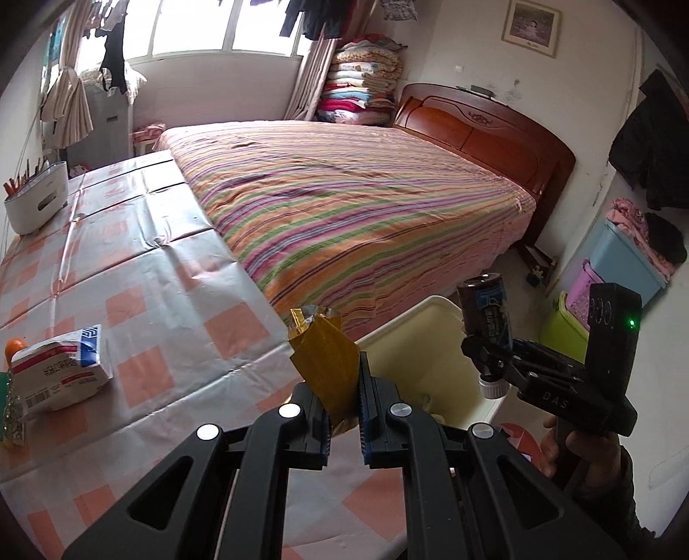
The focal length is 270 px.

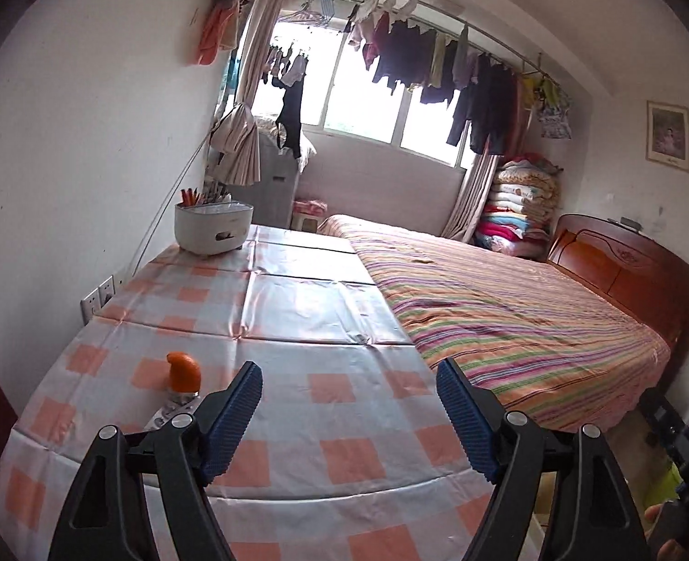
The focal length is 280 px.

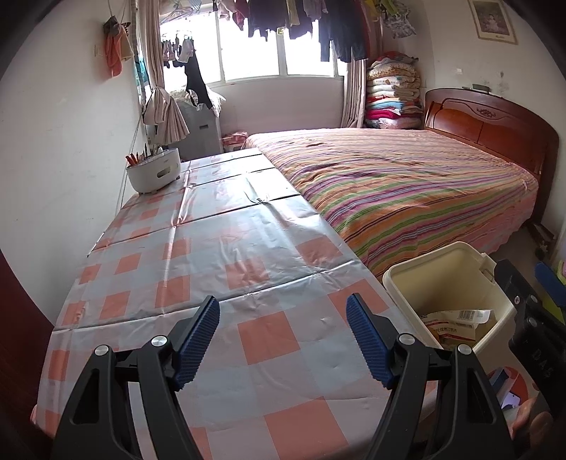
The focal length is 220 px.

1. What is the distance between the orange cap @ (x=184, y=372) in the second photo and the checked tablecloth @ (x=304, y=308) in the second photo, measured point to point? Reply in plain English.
Close to 280 mm.
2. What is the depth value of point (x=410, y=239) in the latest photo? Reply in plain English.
Maybe 421 mm.
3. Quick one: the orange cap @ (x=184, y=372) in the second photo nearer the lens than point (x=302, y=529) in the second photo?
no
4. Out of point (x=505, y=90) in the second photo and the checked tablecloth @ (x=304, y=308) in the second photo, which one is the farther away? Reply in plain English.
Farther: point (x=505, y=90) in the second photo
